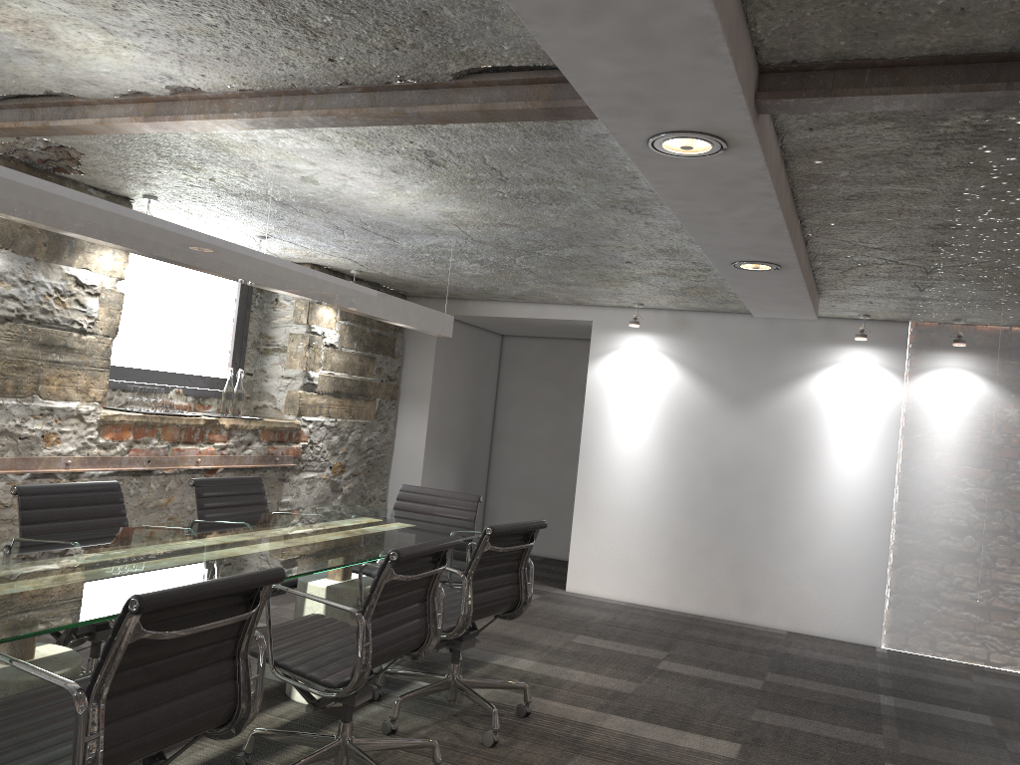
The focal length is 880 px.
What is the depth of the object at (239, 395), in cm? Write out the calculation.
Endpoints: (242, 368), (236, 416)
True span ≈ 30.2 cm
Span in pixels = √((242 − 236)² + (416 − 368)²) = 48 px
Distance = focal length × true span / span in pixels = 880 × 30.2 / 48 = 553.7 cm
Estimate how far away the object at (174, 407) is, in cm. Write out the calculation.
Endpoints: (153, 405), (191, 409)
True span ≈ 21.8 cm
Span in pixels = √((191 − 153)² + (409 − 405)²) = 38 px
Distance = focal length × true span / span in pixels = 880 × 21.8 / 38 = 504.8 cm
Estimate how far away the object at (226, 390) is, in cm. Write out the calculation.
Endpoints: (233, 368), (222, 416)
True span ≈ 29.7 cm
Span in pixels = √((233 − 222)² + (416 − 368)²) = 49 px
Distance = focal length × true span / span in pixels = 880 × 29.7 / 49 = 533.4 cm
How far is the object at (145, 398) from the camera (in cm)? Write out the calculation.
Endpoints: (126, 396), (165, 396)
True span ≈ 21.3 cm
Span in pixels = 165 − 126 = 39 px
Distance = focal length × true span / span in pixels = 880 × 21.3 / 39 = 480.6 cm
